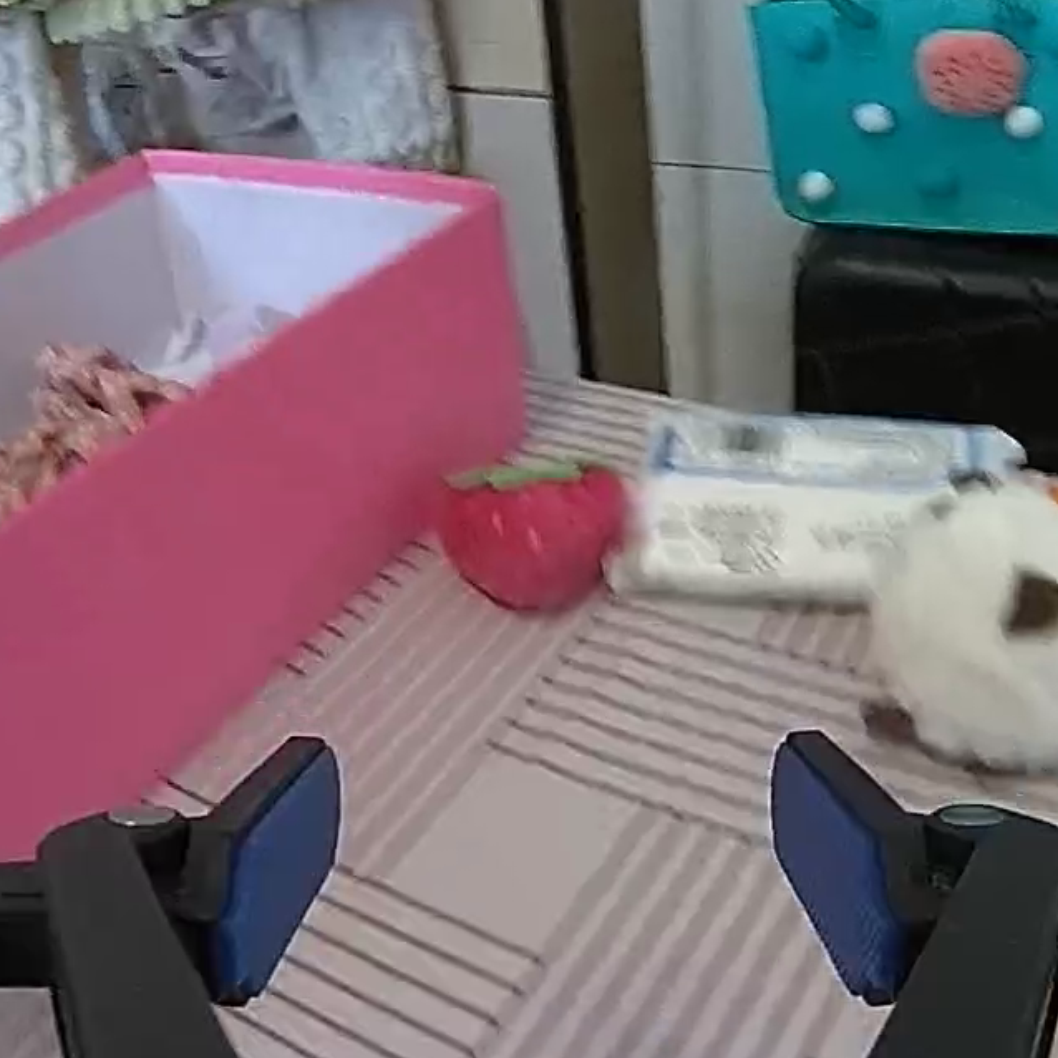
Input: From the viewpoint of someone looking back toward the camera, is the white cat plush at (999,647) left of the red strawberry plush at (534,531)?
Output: yes
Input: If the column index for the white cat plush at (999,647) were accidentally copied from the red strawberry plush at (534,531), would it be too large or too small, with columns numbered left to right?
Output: too small
